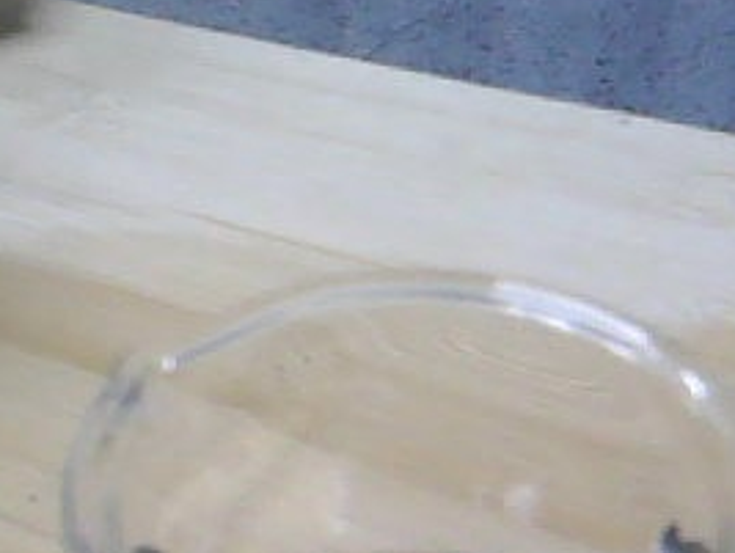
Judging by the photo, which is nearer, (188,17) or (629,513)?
(629,513)

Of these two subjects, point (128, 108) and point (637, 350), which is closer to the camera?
point (637, 350)

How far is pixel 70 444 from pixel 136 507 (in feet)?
0.309

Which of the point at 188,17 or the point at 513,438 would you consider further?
the point at 188,17

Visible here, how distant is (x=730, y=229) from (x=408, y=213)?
0.057m

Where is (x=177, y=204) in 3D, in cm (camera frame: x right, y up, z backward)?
(-3.5, 1.3, -25.0)

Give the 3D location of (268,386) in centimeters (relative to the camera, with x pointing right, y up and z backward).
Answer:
(-0.8, -0.9, -11.0)

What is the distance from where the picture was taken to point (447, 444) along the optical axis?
0.115 metres

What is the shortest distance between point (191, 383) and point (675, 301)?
0.125 meters

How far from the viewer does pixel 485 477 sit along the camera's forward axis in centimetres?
11.6

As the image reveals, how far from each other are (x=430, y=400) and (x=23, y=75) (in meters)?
0.213

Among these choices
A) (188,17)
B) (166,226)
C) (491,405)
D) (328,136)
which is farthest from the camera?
(188,17)

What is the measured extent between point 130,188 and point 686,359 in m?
0.114

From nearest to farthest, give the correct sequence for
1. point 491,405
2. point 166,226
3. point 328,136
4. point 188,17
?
point 491,405 < point 166,226 < point 328,136 < point 188,17

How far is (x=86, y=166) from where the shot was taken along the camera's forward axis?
0.870 ft

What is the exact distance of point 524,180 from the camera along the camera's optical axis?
0.250m

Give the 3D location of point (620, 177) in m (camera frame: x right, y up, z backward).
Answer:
(0.047, 0.018, -0.248)

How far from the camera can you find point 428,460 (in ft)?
0.378

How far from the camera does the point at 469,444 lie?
0.114 metres

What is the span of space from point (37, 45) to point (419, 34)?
0.324ft

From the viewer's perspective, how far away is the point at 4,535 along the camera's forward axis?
0.582 feet

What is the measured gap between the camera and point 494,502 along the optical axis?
116mm

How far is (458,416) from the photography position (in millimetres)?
114
